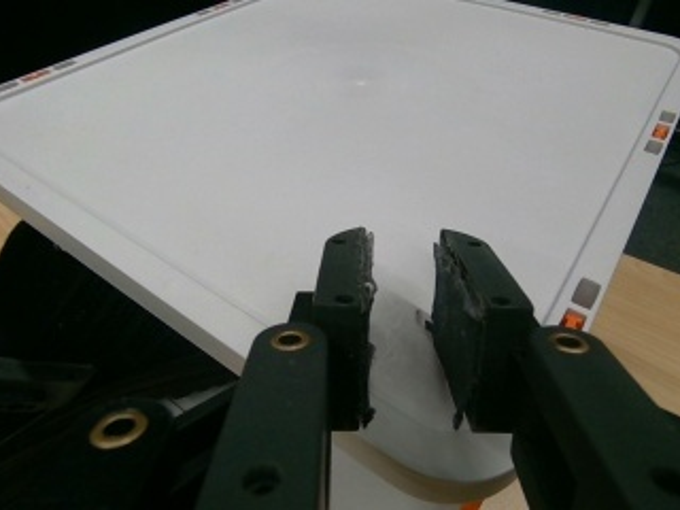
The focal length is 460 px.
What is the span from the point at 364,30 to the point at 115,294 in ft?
0.598

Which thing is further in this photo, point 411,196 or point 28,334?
point 28,334

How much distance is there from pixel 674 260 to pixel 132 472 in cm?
148.8

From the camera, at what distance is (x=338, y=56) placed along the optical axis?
226 millimetres

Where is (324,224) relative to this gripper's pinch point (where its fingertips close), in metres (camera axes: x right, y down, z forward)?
(-0.020, -0.016, 0.031)

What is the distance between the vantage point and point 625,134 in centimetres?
16.8

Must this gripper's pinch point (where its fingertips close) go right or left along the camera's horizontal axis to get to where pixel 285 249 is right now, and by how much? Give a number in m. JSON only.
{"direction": "left", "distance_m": 0.031}

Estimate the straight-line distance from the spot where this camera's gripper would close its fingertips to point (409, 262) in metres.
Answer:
0.013

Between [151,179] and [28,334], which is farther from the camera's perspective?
[28,334]

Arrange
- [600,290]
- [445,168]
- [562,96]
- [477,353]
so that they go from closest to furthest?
[477,353] → [600,290] → [445,168] → [562,96]

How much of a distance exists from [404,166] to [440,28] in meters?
0.127

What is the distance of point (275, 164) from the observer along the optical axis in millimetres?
166

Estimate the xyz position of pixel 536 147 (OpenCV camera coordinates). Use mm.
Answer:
(73, -40, 167)

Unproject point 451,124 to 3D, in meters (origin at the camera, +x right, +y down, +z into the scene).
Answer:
(0.045, -0.052, 0.182)

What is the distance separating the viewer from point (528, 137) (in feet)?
0.563

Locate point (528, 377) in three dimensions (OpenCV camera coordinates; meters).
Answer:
(0.027, 0.018, 0.066)

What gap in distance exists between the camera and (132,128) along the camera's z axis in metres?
0.182

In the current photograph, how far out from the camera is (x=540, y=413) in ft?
0.210

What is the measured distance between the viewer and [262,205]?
15.1cm

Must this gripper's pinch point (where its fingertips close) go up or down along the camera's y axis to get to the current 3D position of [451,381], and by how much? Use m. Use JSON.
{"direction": "down", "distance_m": 0.018}

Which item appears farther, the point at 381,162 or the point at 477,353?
the point at 381,162

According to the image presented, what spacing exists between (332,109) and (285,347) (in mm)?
143

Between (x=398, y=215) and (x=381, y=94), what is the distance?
0.257 ft

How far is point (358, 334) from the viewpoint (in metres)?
0.074

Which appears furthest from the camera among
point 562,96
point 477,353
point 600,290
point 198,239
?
point 562,96

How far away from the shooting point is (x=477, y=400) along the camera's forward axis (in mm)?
75
